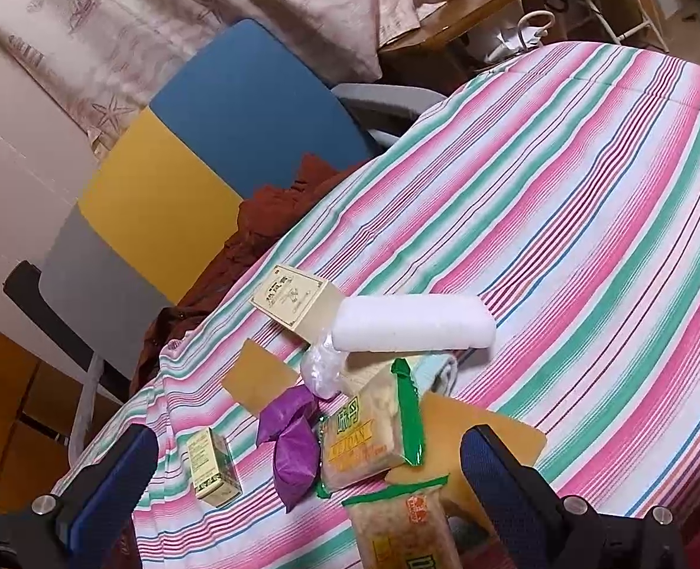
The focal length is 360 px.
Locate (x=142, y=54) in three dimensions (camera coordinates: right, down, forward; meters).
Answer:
(-0.611, -0.743, 0.831)

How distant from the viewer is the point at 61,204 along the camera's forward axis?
3.246 ft

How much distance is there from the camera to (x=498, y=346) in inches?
8.77

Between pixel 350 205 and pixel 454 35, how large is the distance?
0.585 meters

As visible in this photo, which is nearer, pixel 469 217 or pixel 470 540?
pixel 470 540

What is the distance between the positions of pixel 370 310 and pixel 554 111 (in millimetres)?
317

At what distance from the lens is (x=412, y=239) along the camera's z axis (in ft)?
1.121

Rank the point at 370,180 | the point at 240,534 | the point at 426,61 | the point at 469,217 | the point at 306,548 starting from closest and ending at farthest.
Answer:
the point at 306,548 → the point at 240,534 → the point at 469,217 → the point at 370,180 → the point at 426,61

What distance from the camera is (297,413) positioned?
0.244 m

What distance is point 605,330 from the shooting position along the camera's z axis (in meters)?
0.178

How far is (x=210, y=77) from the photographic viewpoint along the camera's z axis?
0.815 meters

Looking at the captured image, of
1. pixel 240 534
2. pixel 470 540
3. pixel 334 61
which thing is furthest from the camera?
pixel 334 61

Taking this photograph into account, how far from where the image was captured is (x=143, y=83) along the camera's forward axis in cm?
88.5

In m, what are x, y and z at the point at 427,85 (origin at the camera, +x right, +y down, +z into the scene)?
(0.211, -0.514, 0.826)

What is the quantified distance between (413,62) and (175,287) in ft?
2.951

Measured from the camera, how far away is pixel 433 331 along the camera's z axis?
0.669ft

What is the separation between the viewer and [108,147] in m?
0.958

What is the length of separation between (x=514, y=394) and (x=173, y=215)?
37.56 inches

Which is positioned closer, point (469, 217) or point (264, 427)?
point (264, 427)

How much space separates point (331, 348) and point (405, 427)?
0.117m

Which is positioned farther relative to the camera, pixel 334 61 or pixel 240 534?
pixel 334 61

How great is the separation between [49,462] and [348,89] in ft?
5.442

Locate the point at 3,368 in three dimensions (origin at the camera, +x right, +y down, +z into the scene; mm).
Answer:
(-1470, 323, 994)
